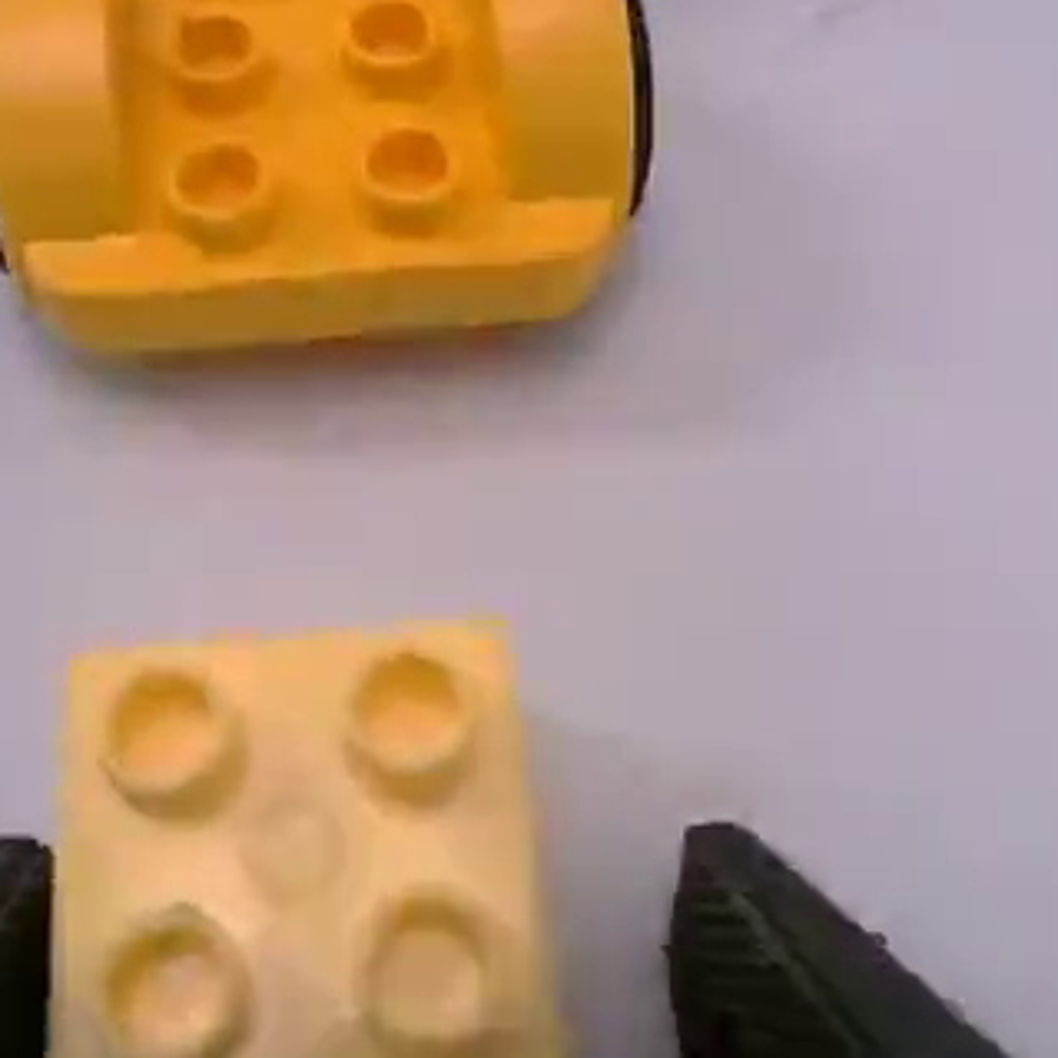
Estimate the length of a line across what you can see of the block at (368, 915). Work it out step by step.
Actual size ≈ 3.0 cm
Edges: (54, 915), (545, 915)
Size in the image = 545 - 54 = 491 px
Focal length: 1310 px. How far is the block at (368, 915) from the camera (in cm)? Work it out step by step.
Depth = focal length × actual size / size in the image = 1310 × 3.0 / 491 = 8.0 cm
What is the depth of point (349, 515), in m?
0.120
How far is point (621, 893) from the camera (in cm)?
10.2
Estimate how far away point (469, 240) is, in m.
0.111
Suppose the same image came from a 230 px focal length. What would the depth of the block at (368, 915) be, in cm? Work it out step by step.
Depth = focal length × actual size / size in the image = 230 × 3.0 / 491 = 1.4 cm
